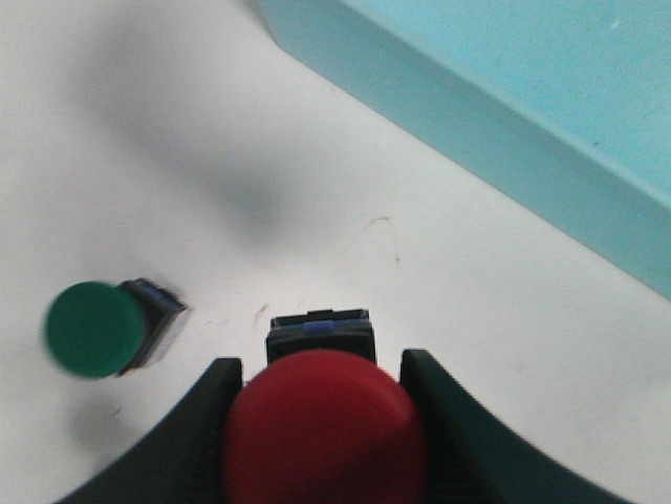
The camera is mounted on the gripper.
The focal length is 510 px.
Could you estimate how far the spot at (575, 105) is from the camera? (in m) Return JSON.
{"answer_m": 0.281}

farther from camera: the white table at (189, 156) or the round domed red-capped push button at (323, 427)? Return JSON.
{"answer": "white table"}

Let me know the depth of the spot at (642, 396). (in m) Return JSON.
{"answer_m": 0.277}

How far from the camera would you say the spot at (639, 473) is? (in m) Return JSON.
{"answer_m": 0.274}

How far is the spot at (621, 211) from me, looking through this camera? (in m) Return JSON.
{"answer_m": 0.214}

How far away does the spot at (93, 147) sit from the point where this was shot? (in m) Return JSON.
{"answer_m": 0.288}

